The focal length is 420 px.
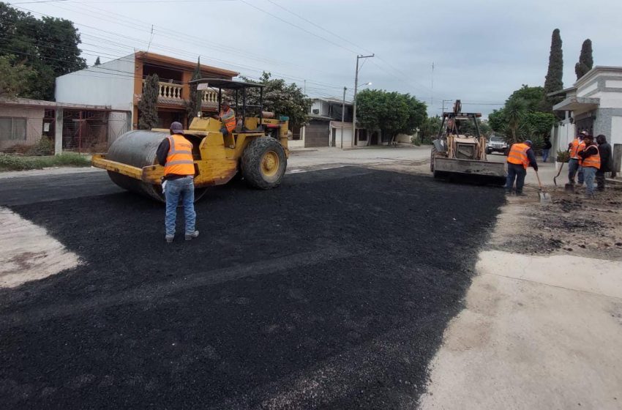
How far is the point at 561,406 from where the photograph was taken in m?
2.82

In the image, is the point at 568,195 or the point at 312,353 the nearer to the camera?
the point at 312,353

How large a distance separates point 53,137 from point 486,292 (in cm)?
2240

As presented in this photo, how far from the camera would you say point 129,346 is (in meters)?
3.16

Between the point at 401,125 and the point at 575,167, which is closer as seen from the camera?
the point at 575,167

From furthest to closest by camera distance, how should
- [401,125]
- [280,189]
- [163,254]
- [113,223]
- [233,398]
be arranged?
[401,125]
[280,189]
[113,223]
[163,254]
[233,398]

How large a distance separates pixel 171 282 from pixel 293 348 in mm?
1715

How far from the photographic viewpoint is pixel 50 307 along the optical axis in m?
3.72

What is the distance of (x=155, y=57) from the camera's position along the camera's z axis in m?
22.4

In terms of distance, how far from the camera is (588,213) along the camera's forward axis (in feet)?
27.7

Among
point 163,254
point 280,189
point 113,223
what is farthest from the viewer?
point 280,189

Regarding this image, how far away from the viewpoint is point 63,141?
2122 cm

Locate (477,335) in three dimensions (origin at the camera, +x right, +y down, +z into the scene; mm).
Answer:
(1451, 1138, 3660)

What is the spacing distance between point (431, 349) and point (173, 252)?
323 centimetres

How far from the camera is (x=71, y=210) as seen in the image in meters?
6.73

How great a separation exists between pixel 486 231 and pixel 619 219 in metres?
3.02

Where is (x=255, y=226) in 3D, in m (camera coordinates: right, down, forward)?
(-0.85, 0.33, 6.40)

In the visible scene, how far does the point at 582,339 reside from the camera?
3.65m

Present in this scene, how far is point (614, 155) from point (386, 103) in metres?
32.1

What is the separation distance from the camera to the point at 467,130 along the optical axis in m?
14.6

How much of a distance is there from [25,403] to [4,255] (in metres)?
3.11

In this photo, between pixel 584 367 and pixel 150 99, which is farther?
pixel 150 99

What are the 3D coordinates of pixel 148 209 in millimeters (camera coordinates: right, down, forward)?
(-2667, 66, 6879)
